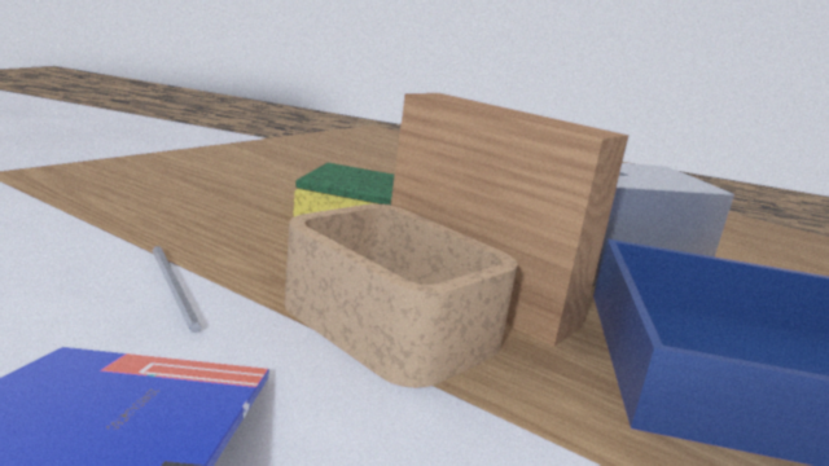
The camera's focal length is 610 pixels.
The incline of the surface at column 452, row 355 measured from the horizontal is 90°.
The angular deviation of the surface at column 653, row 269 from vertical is 0°.
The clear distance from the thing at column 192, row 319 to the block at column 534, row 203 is 0.11 m.
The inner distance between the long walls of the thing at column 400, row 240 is 0.05 m.
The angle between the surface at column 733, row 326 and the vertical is 90°.
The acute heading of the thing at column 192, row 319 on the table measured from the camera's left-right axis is 59°.
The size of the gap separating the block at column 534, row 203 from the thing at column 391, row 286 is 0.01 m.
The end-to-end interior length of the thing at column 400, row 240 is 0.08 m.
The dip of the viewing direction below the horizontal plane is 19°.
